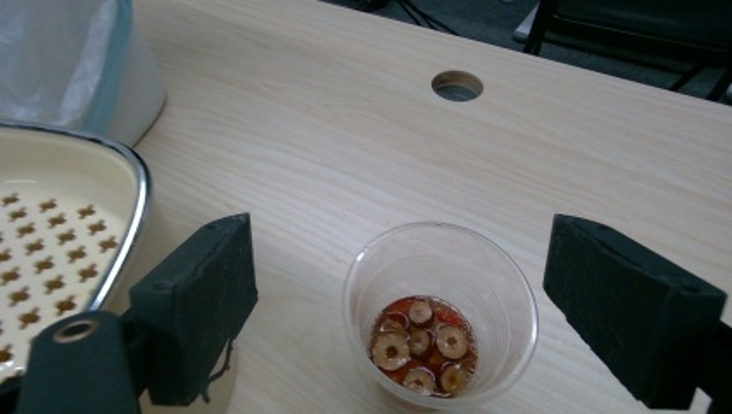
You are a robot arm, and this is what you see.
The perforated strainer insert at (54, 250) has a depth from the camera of 5.6 in.
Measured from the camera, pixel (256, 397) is 8.0 in away.
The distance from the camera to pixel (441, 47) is 15.6 in.
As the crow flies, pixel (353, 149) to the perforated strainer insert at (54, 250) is 8.3 in.
